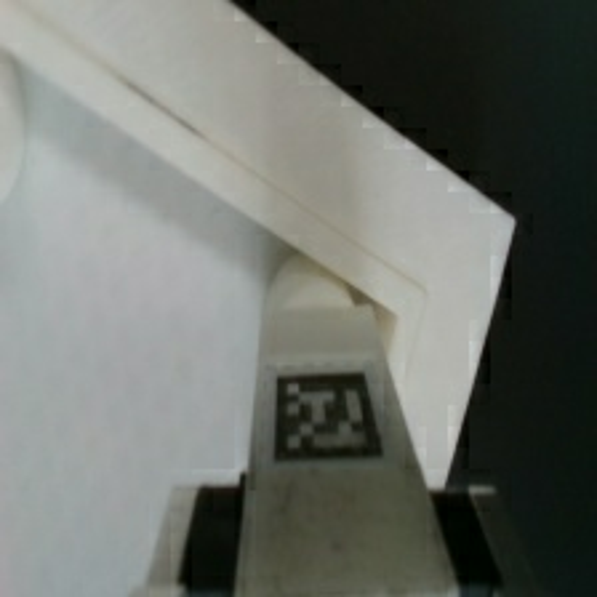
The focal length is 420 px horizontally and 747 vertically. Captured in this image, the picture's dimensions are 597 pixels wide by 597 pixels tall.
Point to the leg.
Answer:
[326, 441]

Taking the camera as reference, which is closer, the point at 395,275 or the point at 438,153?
the point at 395,275

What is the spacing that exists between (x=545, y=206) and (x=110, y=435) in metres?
0.161

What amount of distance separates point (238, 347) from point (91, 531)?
67 millimetres

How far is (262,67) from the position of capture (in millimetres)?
110

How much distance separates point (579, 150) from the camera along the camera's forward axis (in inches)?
5.87

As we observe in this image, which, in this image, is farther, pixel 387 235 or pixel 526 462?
pixel 526 462

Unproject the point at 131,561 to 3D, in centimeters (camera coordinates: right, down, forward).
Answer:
(-6.4, 5.6, 15.8)

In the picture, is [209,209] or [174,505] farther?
[209,209]

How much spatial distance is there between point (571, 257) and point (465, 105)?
0.173 ft

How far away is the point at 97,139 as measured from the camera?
135 millimetres

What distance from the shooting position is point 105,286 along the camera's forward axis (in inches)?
5.61

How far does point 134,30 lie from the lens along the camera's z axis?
10.8 centimetres

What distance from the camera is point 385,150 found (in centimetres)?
11.6

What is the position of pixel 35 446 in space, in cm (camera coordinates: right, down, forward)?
(-9.4, 3.0, 14.9)

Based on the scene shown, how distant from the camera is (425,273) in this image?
0.402ft

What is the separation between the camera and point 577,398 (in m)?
0.163

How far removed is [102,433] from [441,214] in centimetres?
12.1
